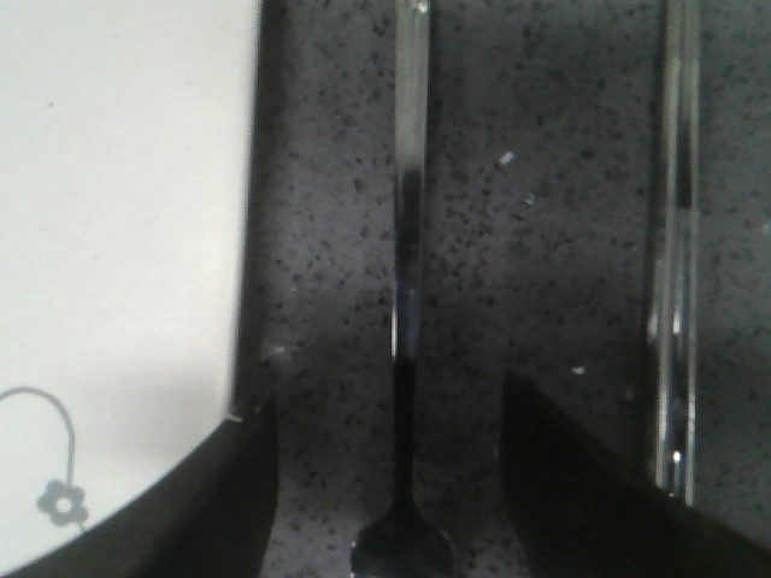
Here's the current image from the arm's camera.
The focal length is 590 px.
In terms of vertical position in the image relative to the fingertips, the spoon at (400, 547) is further down.
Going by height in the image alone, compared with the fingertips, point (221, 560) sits lower.
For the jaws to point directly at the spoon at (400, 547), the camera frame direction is down.
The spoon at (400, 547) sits 14 centimeters from the camera.
